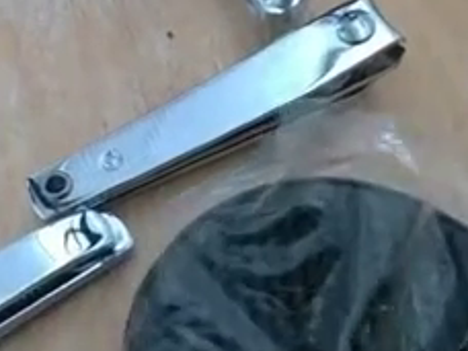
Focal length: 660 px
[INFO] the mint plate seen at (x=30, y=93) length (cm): Can't see any mint plate
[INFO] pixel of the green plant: Not visible
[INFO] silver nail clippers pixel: (x=202, y=105)
